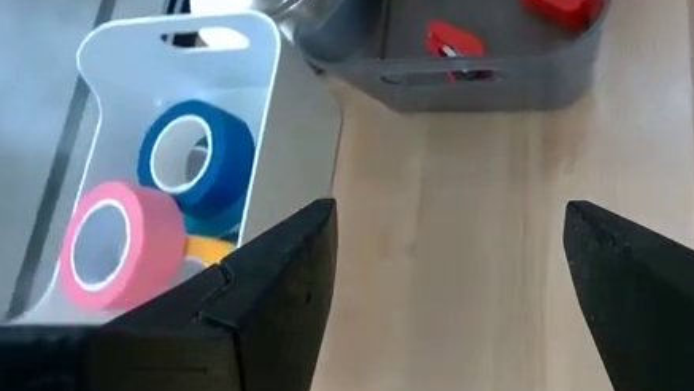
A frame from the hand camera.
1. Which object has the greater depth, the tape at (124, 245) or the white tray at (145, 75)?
the white tray
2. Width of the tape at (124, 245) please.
60 mm
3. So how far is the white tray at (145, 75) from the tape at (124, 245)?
112 mm
